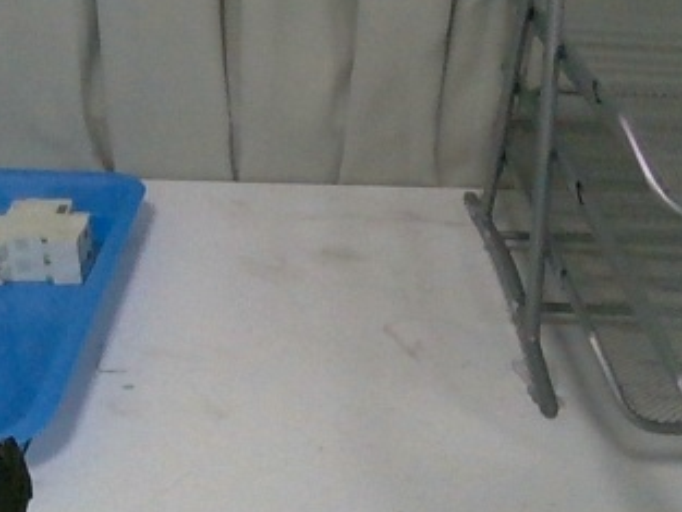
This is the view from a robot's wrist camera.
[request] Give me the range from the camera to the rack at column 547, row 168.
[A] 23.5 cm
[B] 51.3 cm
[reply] [B]
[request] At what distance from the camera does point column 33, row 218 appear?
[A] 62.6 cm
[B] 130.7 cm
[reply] [A]
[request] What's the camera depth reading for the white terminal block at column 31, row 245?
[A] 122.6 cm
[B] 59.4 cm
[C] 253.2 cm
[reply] [B]
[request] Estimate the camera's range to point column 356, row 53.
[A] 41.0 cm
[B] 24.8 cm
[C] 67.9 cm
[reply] [C]
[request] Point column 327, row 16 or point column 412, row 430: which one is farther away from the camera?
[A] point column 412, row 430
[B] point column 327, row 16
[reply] [B]
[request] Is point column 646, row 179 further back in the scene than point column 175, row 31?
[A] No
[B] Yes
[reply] [A]
